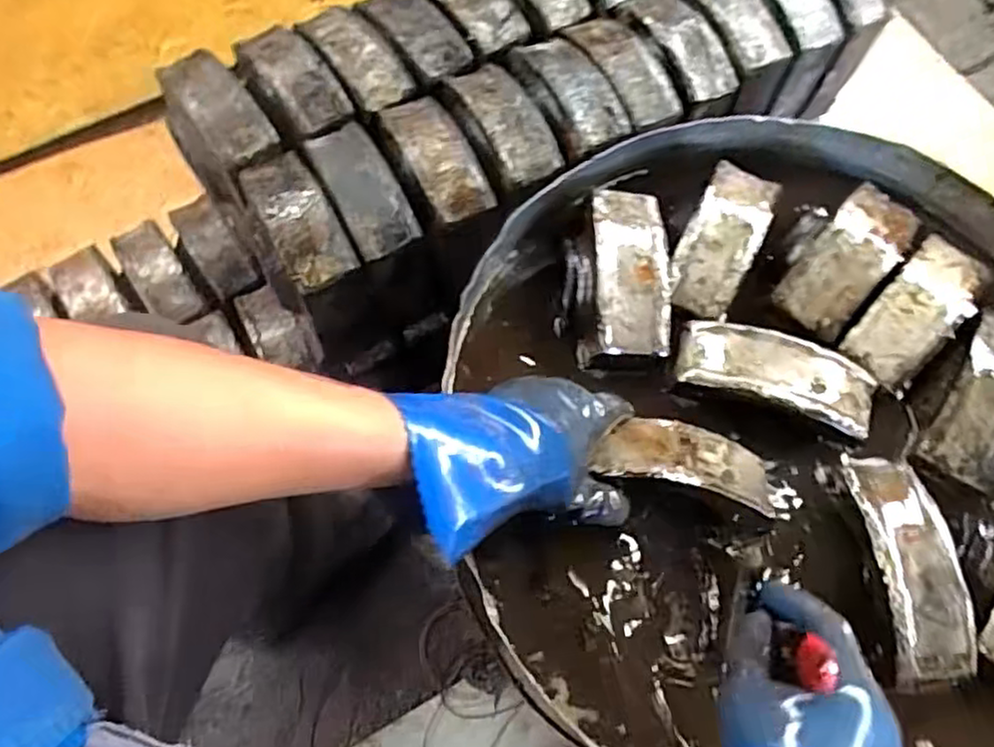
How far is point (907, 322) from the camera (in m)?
0.586
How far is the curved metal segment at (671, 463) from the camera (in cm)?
52.7
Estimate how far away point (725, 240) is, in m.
0.604
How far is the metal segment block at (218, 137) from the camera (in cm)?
73.0
